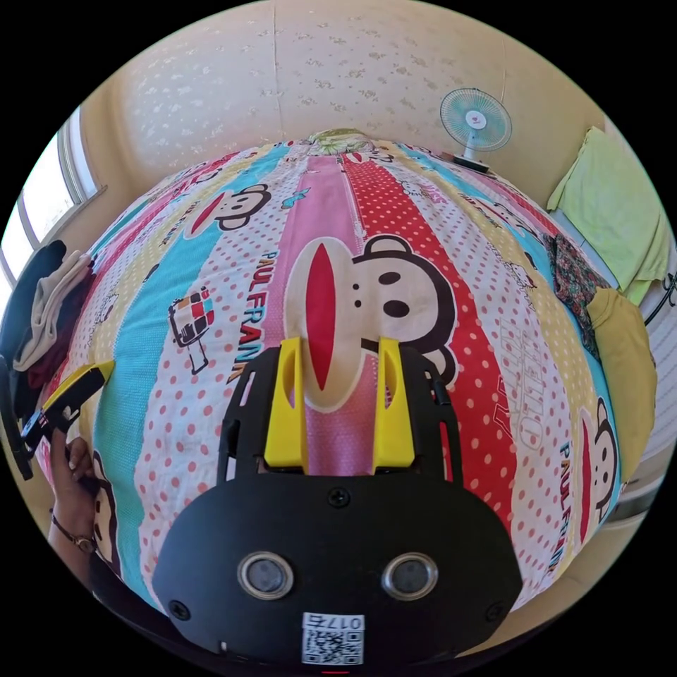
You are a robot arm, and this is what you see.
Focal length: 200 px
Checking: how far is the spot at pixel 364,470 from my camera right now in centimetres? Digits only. 12.0
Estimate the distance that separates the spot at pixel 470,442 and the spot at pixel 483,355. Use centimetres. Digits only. 8.4
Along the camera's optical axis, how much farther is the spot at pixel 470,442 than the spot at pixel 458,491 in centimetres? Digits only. 8.2
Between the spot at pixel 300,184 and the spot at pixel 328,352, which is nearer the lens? spot at pixel 328,352
